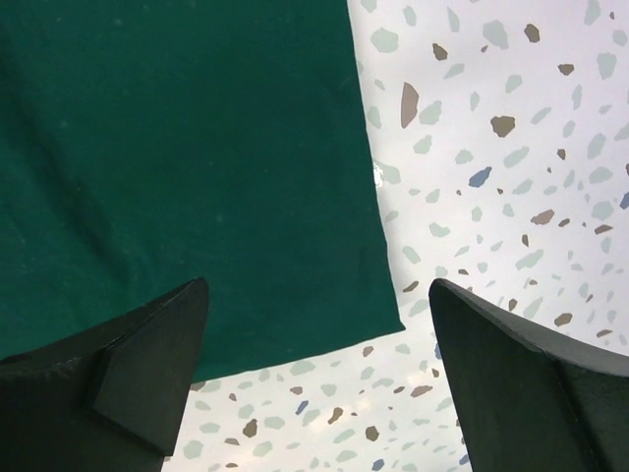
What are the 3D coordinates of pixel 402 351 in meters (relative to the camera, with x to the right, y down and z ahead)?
(0.068, 0.093, 0.328)

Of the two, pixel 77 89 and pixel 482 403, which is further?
pixel 77 89

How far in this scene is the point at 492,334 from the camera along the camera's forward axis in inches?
3.81

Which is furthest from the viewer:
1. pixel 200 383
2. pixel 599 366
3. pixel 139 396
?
pixel 200 383

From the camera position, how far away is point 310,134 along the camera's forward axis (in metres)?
0.239

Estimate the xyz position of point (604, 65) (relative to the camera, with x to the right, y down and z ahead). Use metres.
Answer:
(0.199, -0.124, 0.269)

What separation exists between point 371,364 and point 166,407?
0.239 metres

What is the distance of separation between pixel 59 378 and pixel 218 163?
0.602 ft

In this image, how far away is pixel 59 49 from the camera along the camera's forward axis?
0.196 meters

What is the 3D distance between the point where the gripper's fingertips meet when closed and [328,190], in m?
0.118

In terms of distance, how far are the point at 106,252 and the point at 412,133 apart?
0.211m

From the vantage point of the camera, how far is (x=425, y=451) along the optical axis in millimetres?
386

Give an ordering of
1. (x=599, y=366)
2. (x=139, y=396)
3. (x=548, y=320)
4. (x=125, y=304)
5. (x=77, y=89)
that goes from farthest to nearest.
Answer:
(x=548, y=320) > (x=125, y=304) > (x=77, y=89) > (x=139, y=396) > (x=599, y=366)

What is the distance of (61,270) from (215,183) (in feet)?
0.364

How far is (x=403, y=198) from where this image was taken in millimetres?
274

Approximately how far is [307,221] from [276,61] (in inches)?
3.91

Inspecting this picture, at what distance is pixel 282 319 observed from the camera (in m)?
0.286

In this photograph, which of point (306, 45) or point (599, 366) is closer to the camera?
point (599, 366)

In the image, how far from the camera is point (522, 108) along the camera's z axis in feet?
0.878

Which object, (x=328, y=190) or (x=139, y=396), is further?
(x=328, y=190)

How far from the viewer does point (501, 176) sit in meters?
0.285

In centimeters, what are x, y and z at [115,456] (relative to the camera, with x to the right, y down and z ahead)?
(-4.5, 4.7, 8.4)

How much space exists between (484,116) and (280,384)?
25.3 centimetres

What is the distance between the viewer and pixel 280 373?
1.011 feet

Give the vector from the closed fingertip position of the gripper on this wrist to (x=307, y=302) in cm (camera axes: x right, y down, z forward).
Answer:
(-1.0, 2.6, 13.6)

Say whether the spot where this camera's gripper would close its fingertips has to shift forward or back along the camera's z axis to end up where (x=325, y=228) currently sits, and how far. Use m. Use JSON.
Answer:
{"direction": "forward", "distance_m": 0.116}

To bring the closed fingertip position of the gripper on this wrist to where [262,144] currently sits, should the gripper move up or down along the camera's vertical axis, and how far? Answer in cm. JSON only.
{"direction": "up", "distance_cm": 7.7}
